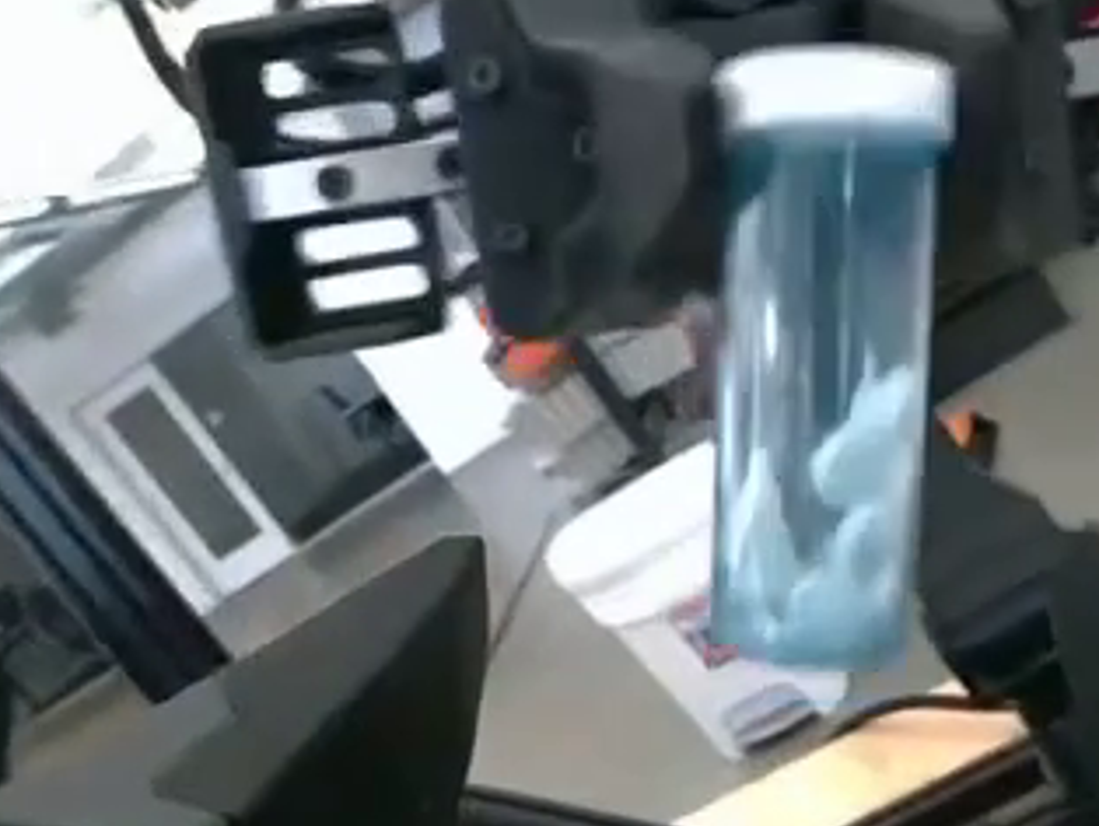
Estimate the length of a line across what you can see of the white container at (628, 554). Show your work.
Actual size ≈ 64.7 cm
Edges: (617, 490), (765, 740)
Apparent size = √((765 − 617)² + (740 − 490)²) = 291 px
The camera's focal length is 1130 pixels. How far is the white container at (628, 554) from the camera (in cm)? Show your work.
Depth = focal length × actual size ÷ apparent size = 1130 × 64.7 ÷ 291 = 251.2 cm
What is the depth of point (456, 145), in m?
0.19
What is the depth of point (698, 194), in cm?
12.8
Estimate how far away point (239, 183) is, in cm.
18.7
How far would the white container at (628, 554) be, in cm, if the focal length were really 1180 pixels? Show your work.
Depth = focal length × actual size ÷ apparent size = 1180 × 64.7 ÷ 291 = 262.4 cm
